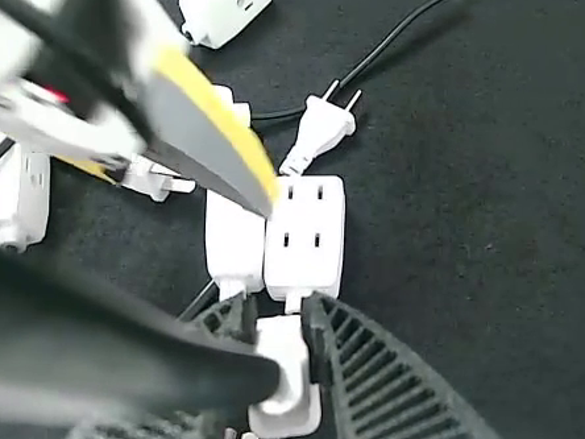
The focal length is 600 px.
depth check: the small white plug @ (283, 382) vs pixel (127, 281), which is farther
pixel (127, 281)
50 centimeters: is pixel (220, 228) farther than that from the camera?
no
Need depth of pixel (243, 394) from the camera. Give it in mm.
approx. 98 millimeters
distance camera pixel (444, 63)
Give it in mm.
approx. 289 millimeters
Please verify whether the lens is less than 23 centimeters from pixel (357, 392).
yes
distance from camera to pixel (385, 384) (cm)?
approx. 10.2 centimeters
